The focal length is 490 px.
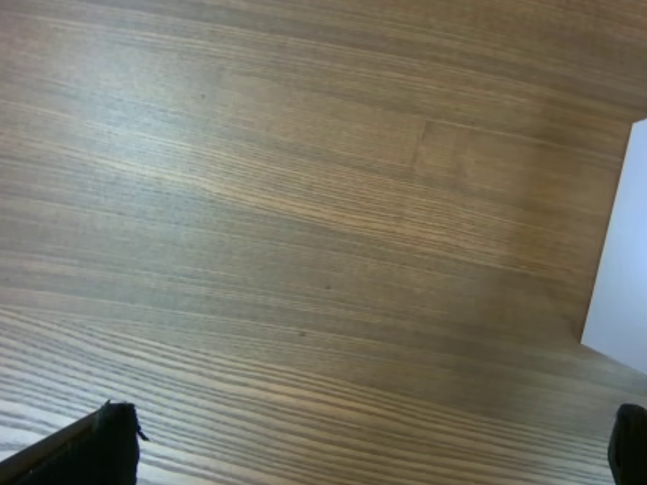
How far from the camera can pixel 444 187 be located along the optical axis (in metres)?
0.394

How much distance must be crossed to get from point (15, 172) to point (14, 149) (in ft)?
0.057

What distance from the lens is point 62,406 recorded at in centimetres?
40.9

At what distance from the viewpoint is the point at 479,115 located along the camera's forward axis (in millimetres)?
392

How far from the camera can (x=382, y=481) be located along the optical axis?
40.3 centimetres

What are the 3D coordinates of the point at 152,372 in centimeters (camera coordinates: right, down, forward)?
(-13.5, 10.3, 40.6)

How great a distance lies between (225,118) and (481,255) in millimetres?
232

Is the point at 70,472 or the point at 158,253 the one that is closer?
the point at 70,472

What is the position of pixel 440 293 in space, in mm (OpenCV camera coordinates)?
(97, 42, 397)

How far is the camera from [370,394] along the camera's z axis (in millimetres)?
401

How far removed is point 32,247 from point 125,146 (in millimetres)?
107

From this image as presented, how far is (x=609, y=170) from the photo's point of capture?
38.9 centimetres

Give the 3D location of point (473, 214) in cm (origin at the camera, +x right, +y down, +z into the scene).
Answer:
(12.4, -2.3, 39.4)

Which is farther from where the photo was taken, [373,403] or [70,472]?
[373,403]

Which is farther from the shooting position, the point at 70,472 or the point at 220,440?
the point at 220,440

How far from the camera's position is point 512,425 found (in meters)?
0.398

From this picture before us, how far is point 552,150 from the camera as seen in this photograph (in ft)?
1.280

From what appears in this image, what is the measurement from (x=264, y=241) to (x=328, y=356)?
0.349ft

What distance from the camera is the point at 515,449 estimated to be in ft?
1.307

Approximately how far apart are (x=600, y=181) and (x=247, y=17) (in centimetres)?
31.6

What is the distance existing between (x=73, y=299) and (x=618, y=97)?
472 mm
